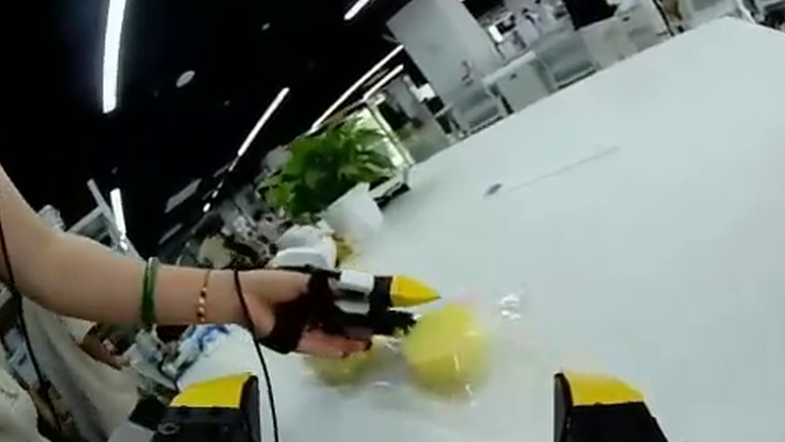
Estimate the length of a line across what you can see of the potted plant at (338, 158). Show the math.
Real span ≈ 29.6 cm
Edge pixels: (318, 218), (353, 117)
Span in pixels = √((353 − 318)² + (218 − 117)²) = 107 px
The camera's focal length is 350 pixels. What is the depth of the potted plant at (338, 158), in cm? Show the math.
Distance from the camera = focal length × real span ÷ span in pixels = 350 × 29.6 ÷ 107 = 96.8 cm
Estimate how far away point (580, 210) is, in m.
0.385
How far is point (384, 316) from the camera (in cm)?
35.1
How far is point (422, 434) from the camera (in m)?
0.254
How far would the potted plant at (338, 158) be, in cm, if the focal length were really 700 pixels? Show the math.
Distance from the camera = focal length × real span ÷ span in pixels = 700 × 29.6 ÷ 107 = 193.6 cm
